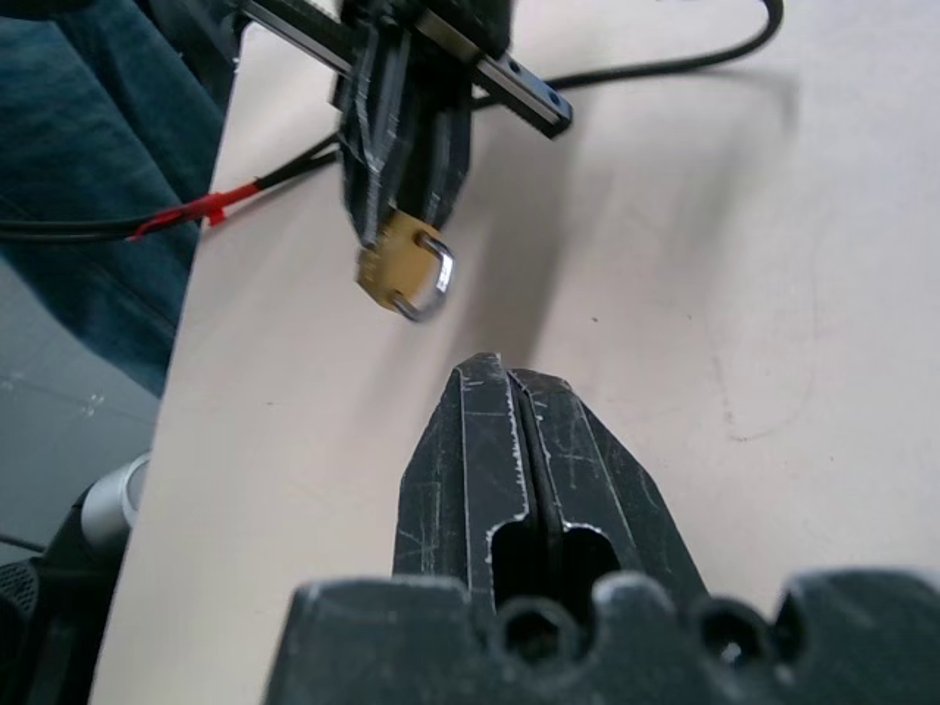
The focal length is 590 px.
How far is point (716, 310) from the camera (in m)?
0.173
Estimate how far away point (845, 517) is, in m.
0.127
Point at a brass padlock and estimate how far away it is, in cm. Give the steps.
Position in the image: (397, 268)
Opposite edges: (379, 304), (438, 235)
Apparent size = sqrt((438 - 379)**2 + (304 - 235)**2) = 91 px
True size ~ 2.5 cm
Depth = focal length * true size / apparent size = 590 * 2.5 / 91 = 16.2 cm
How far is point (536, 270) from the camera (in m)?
0.211
